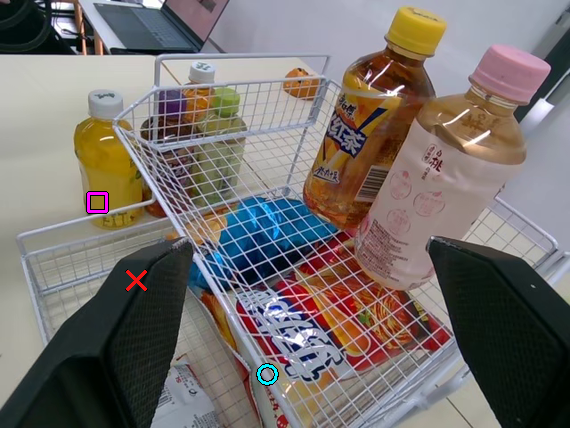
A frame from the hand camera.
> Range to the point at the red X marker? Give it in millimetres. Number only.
69
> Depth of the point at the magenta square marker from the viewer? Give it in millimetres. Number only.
379
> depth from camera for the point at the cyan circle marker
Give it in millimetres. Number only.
160
